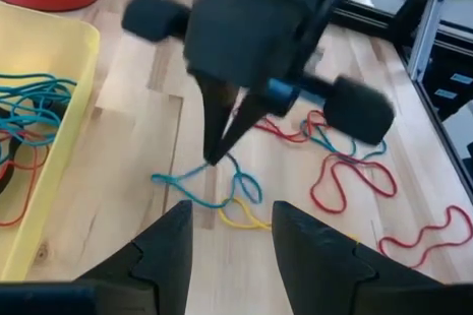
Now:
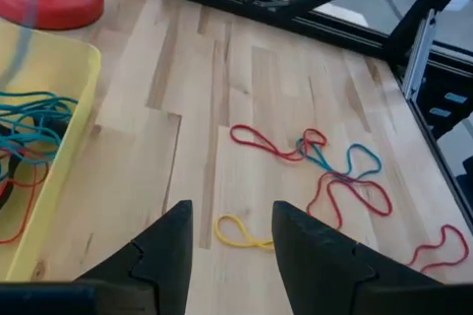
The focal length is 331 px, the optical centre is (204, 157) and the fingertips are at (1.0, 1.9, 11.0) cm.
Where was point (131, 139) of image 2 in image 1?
[132, 121]
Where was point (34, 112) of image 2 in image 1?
[33, 94]
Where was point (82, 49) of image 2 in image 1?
[80, 30]
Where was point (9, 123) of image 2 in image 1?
[8, 105]
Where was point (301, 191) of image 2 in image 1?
[305, 173]
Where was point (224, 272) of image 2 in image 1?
[228, 252]
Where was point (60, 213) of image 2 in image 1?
[62, 196]
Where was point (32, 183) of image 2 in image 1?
[32, 166]
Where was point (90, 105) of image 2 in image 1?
[89, 87]
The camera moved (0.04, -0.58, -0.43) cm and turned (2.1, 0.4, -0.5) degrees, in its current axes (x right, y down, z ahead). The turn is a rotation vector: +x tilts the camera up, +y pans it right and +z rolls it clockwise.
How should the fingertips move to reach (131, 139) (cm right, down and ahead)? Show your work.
Match in image 1: (132, 121)
Lens distortion: small
Corrected for the turn = (132, 121) rotated by (-2.1, -0.4, 0.5) degrees = (130, 133)
Shift in y = 133 - 139 = -6 px, too small to triangulate
Depth ≈ 33.8 cm
Right of the camera = (x - centre x) * depth / focal length = (131 - 204) * 33.8 / 331 = -7.5 cm
Down from the camera = (y - centre y) * depth / focal length = (139 - 157) * 33.8 / 331 = -1.8 cm
Offset = (right, down, depth) - fingertips = (-7.5, -1.8, 33.8) - (1.0, 1.9, 11.0) = (-8.5, -3.7, 22.8) cm
Is that point where the fingertips would close? no
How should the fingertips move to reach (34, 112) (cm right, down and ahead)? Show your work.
Match in image 1: (33, 94)
Lens distortion: small
Corrected for the turn = (33, 94) rotated by (-2.1, -0.4, 0.5) degrees = (32, 105)
Shift in y = 105 - 112 = -7 px, too small to triangulate
Depth ≈ 29.8 cm
Right of the camera ≈ -15.5 cm
Down from the camera ≈ -4.1 cm
Offset = (right, down, depth) - fingertips = (-15.5, -4.1, 29.8) - (1.0, 1.9, 11.0) = (-16.5, -6.0, 18.8) cm
Is that point where the fingertips would close? no
